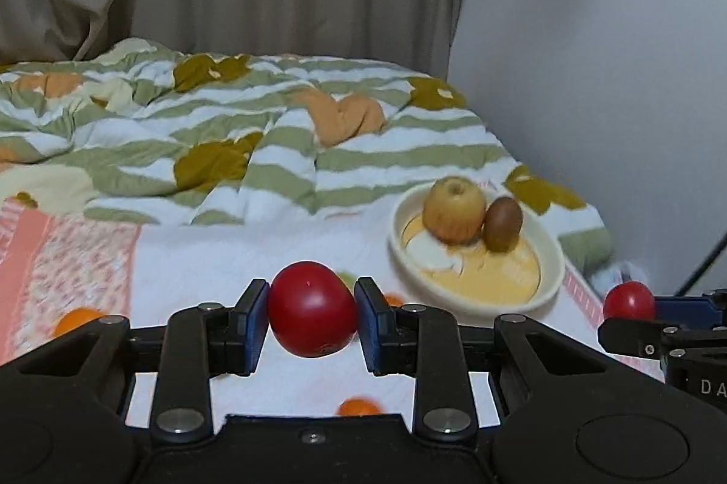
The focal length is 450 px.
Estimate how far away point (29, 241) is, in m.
0.427
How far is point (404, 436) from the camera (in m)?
0.059
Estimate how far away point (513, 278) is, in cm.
45.0
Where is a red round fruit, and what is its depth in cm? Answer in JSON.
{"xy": [307, 317], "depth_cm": 13.4}
